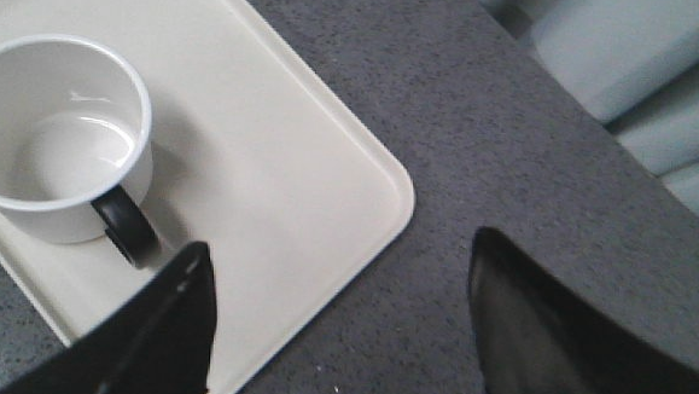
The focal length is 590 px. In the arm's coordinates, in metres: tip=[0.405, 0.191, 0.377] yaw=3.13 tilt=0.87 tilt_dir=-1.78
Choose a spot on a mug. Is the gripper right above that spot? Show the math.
Mug: at (53, 108)
Going straight down, the gripper lands at: (254, 386)
Gap right in the picture ≈ -0.127 m
Gap up in the picture ≈ 0.148 m
Picture right, in the arm's axes = (cos(yaw), sin(yaw)) = (cos(3.13), sin(3.13)) = (-1.000, 0.012)
Picture up, in the arm's axes = (-sin(yaw), cos(yaw)) = (-0.012, -1.000)
Move = gap right × picture right + gap up × picture up = -0.127 × (-1.000, 0.012) + 0.148 × (-0.012, -1.000) = (0.125, -0.150) m
Goal = tip + move = (0.405, 0.191) + (0.125, -0.150) = (0.530, 0.041) m
Distance to move = √(0.125² + (-0.150)²) = 0.195 m
Lined up (within 0.02 m)? 0.195 ≥ 0.02, so no
